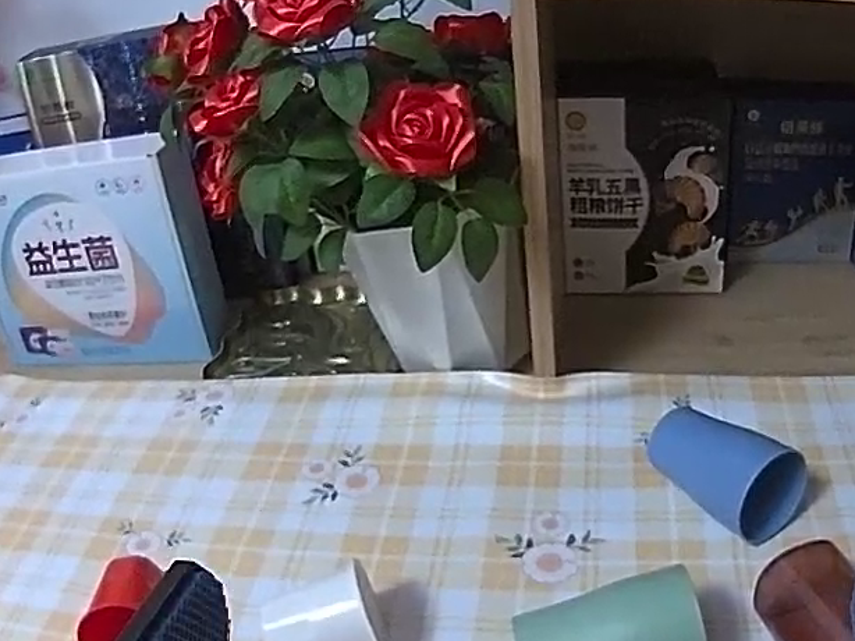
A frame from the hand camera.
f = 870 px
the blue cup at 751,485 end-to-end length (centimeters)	12
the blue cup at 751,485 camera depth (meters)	0.55
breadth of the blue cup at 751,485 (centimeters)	6
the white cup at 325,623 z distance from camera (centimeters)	48
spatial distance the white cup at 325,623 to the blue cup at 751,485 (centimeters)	28
